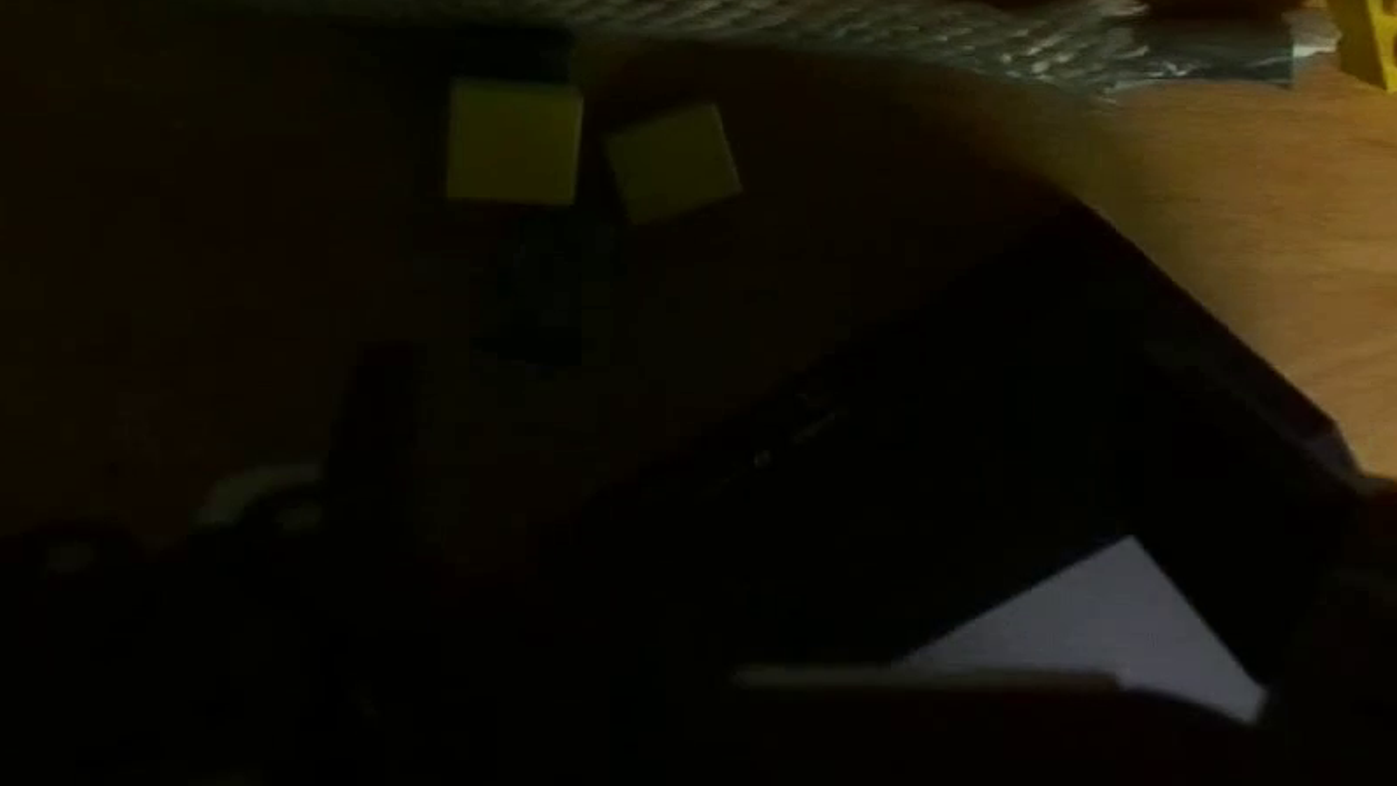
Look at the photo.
Please tell me the depth of the yellow square block @ (513, 120) as seen from the camera.
A) 0.151 m
B) 0.321 m
Answer: B) 0.321 m
For a two-finger grasp, how wide is the yellow square block @ (513, 120)?
A) 0.015 m
B) 0.033 m
Answer: B) 0.033 m
